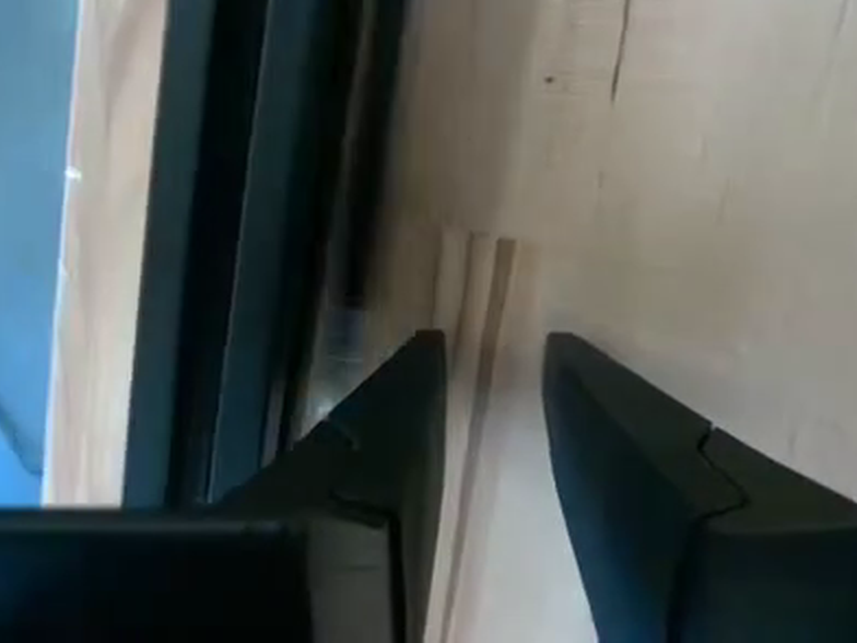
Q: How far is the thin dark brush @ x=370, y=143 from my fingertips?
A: My estimate: 1.6 inches.
